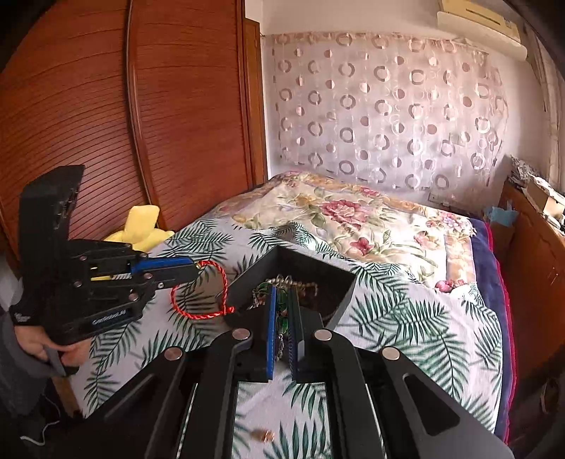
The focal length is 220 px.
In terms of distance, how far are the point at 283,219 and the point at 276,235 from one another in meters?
0.134

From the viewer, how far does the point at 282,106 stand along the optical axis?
1.919m

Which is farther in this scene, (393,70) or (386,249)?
(393,70)

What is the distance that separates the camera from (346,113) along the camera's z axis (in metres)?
1.660

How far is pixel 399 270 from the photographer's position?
0.634 metres

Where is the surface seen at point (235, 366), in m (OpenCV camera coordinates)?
(-0.017, 0.046, 0.067)

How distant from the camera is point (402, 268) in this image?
70.8 cm

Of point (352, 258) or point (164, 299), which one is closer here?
point (164, 299)

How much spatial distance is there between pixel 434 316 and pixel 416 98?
184.2 cm

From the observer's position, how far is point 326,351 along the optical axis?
73 millimetres

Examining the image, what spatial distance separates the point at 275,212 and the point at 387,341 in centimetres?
88.3

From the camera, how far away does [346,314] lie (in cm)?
27.3

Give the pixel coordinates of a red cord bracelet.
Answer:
(208, 293)

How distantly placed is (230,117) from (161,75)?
1.666 ft

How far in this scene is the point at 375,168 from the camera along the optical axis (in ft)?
5.881

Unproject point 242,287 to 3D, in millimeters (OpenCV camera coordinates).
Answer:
(-52, 65, 276)

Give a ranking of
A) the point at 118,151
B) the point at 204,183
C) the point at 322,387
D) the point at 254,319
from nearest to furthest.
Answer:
the point at 254,319 → the point at 322,387 → the point at 118,151 → the point at 204,183

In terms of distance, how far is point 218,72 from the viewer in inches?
34.67
